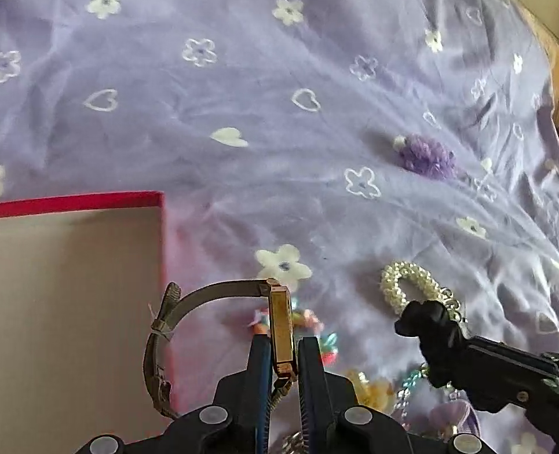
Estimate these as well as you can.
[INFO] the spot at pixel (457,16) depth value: 50.5 centimeters
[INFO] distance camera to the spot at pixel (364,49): 47.7 centimeters
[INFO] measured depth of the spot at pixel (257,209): 30.0 centimeters
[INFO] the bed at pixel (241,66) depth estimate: 42.5 centimeters
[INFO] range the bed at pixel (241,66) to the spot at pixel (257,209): 23.1 centimeters
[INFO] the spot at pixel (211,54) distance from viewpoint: 41.0 centimeters
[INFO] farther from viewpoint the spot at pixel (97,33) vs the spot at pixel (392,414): the spot at pixel (97,33)
